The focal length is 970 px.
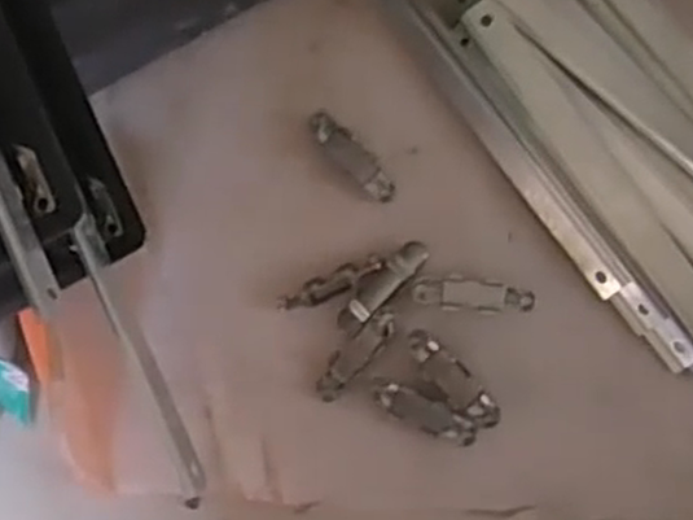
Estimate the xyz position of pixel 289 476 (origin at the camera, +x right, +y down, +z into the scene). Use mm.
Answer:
(-30, 113, 509)

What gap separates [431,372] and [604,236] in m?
0.109

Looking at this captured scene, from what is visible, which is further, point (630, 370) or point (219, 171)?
point (219, 171)

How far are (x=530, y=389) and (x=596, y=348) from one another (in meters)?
0.039

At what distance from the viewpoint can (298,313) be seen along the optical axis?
513 millimetres

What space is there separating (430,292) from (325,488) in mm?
117

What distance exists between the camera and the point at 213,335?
1.709 ft

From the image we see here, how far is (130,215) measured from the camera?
0.432 m

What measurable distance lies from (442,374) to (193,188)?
170mm

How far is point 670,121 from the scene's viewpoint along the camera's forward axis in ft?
1.581

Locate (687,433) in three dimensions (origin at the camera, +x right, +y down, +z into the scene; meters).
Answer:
(0.167, 0.085, 0.475)

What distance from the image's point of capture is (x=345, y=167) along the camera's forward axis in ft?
1.697

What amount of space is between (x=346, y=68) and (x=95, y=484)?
0.857 feet

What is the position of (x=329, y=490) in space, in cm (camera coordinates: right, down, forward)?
(-0.9, 12.0, 50.6)

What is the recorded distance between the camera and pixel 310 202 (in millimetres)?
520

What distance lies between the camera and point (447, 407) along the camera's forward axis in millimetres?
489

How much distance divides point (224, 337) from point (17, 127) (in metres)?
0.179

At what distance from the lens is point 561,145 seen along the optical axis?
19.18 inches

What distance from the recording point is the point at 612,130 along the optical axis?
19.01 inches
